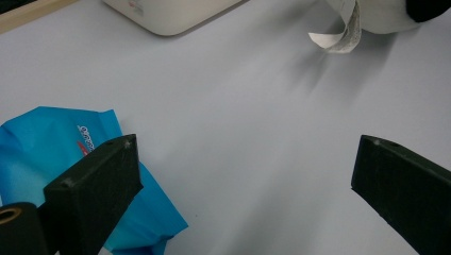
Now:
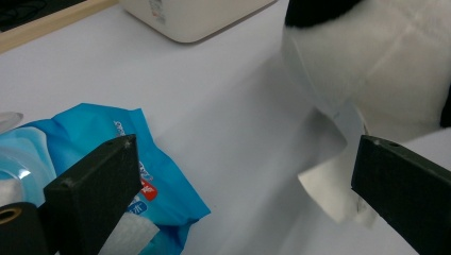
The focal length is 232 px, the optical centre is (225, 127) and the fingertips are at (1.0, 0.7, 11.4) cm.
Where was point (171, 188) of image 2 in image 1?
[144, 201]
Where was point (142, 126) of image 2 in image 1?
[114, 131]
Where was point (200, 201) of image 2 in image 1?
[176, 214]
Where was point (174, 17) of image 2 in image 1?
[155, 7]
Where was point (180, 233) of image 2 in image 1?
[154, 250]
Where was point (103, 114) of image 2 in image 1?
[65, 118]
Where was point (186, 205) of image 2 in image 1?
[160, 220]
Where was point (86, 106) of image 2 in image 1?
[44, 110]
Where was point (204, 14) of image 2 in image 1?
[187, 4]
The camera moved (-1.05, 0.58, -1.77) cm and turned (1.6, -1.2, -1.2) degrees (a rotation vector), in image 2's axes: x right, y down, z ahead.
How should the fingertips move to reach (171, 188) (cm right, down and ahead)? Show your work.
Match in image 1: (144, 201)
Lens distortion: small
Corrected for the turn = (144, 201) rotated by (-1.6, 1.2, 1.2) degrees = (147, 206)
Parallax in x = 147 − 171 = -24 px
Pixels from centre = 147 − 225 = -78 px
Depth = (focal length × move right − pixels from centre × move ahead) / parallax = (232 × (-1.05) − (-78) × (-1.77)) / (-24) = (-243.6 − 138.06) / (-24) = -381.66 / (-24) = 15.9 cm
Right of the camera = (x − centre x) × depth / focal length = (171 − 225) × 15.9 / 232 = -3.7 cm
Down from the camera = (y − centre y) × depth / focal length = (188 − 127) × 15.9 / 232 = 4.2 cm
Offset = (right, down, depth) − fingertips = (-3.7, 4.2, 15.9) − (1.0, 0.7, 11.4) = (-4.7, 3.5, 4.5) cm
Between the fingers? no
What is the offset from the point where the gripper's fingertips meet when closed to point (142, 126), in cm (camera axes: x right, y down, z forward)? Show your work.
Match in image 1: (114, 131)
Lens distortion: small
Corrected for the turn = (114, 131) rotated by (-1.6, 1.2, 1.2) degrees = (120, 135)
Parallax in x = 120 − 142 = -22 px
Pixels from centre = 120 − 225 = -105 px
Depth = (focal length × move right − pixels from centre × move ahead) / parallax = (232 × (-1.05) − (-105) × (-1.77)) / (-22) = (-243.6 − 185.85) / (-22) = -429.45 / (-22) = 19.5 cm
Right of the camera = (x − centre x) × depth / focal length = (142 − 225) × 19.5 / 232 = -7.0 cm
Down from the camera = (y − centre y) × depth / focal length = (126 − 127) × 19.5 / 232 = -0.1 cm
Offset = (right, down, depth) − fingertips = (-7.0, -0.1, 19.5) − (1.0, 0.7, 11.4) = (-8.0, -0.8, 8.1) cm
Between the fingers? no
